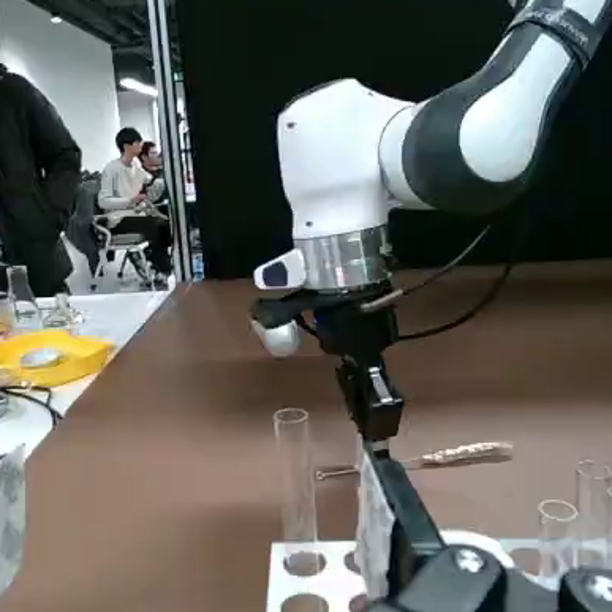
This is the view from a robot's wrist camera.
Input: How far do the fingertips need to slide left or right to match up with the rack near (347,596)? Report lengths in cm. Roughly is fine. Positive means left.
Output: -7
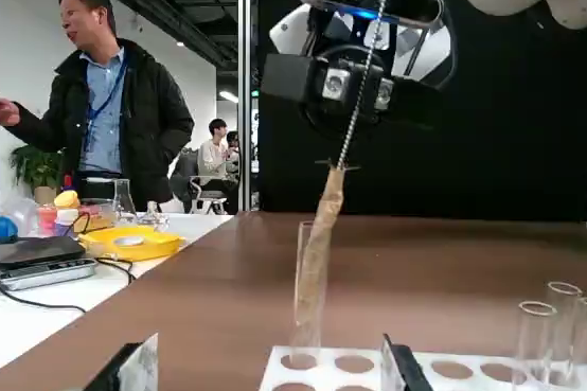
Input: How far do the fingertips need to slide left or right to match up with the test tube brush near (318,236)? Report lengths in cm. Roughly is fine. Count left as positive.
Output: -2
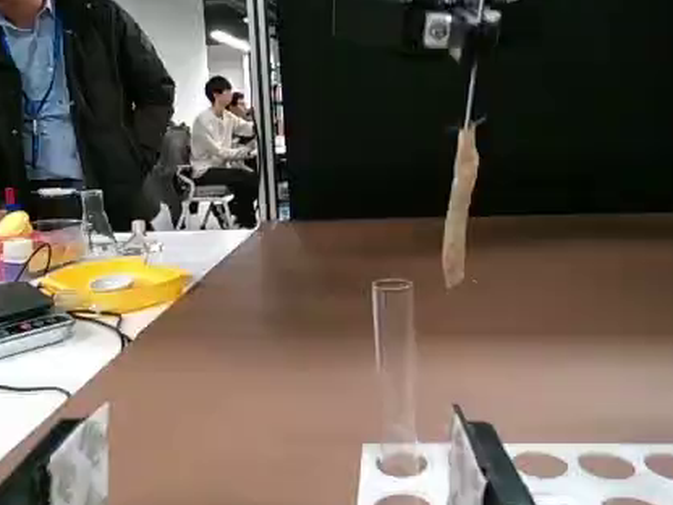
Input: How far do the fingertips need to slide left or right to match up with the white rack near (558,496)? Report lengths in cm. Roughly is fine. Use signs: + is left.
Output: -11
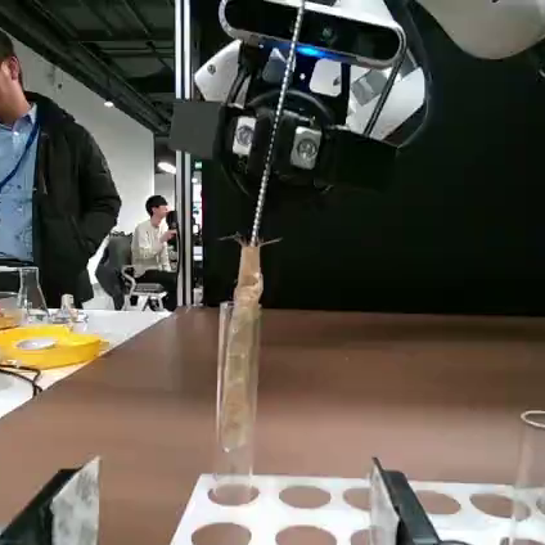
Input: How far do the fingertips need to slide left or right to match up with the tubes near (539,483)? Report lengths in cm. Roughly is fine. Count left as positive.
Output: -11
